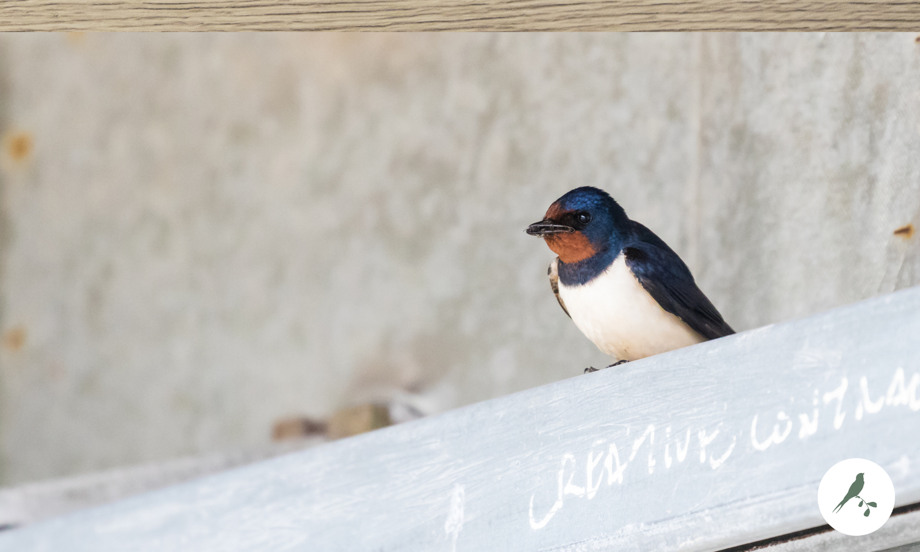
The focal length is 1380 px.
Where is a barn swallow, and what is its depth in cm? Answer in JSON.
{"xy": [622, 279], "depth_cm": 47.5}
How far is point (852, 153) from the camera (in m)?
0.56
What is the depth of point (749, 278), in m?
0.61
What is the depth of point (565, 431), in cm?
42.2
